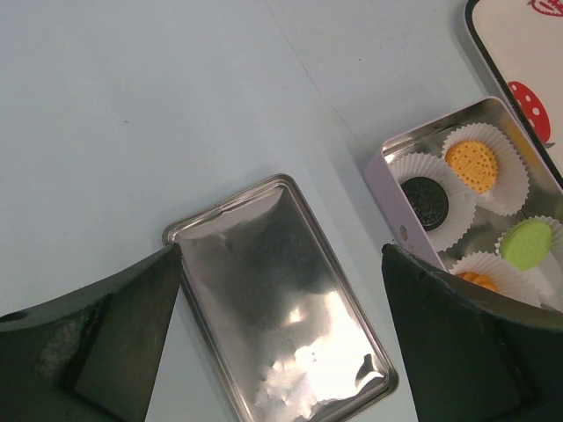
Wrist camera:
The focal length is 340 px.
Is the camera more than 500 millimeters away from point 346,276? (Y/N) N
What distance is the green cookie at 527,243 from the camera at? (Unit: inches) 10.8 inches
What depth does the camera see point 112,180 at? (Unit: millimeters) 292 millimeters
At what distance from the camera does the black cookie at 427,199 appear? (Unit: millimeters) 289 millimeters
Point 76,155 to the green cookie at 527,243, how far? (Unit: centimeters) 38.5 centimeters
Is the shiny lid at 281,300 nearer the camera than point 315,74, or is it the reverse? The shiny lid at 281,300
